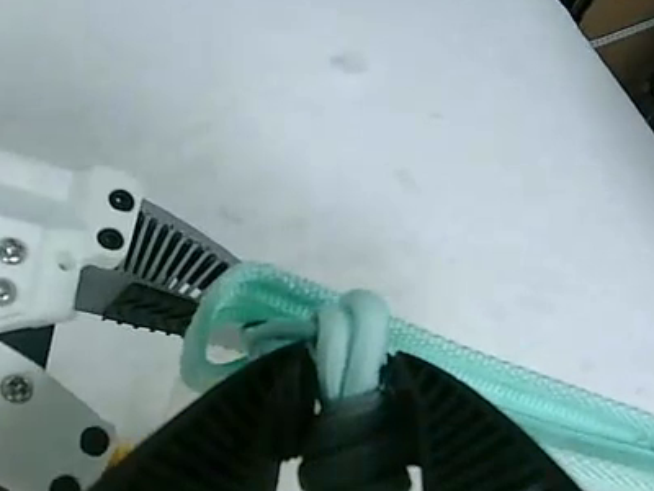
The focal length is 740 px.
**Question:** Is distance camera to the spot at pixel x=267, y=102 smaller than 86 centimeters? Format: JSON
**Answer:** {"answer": true}

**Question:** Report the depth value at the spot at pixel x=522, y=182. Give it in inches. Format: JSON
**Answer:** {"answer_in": 18}

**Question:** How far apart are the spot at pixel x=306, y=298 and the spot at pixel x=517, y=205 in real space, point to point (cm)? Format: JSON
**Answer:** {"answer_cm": 34}

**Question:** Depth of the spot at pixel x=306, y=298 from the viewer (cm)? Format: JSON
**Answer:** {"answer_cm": 15}

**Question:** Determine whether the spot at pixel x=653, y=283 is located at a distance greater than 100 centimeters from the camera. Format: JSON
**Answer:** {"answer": false}

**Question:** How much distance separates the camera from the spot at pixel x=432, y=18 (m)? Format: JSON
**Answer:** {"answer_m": 0.52}

